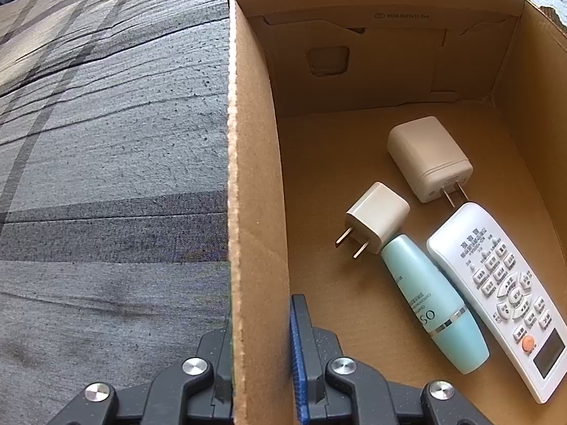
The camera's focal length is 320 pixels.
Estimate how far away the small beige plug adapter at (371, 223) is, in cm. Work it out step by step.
Physical span: about 3.0 cm
Endpoints: (350, 207), (392, 239)
Apparent span = sqrt((392 - 350)^2 + (239 - 207)^2) = 53 px
Depth = focal length * physical span / apparent span = 320 * 3.0 / 53 = 18.1 cm
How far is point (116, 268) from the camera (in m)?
0.211
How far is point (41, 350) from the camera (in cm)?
18.8
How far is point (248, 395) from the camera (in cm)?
6.9
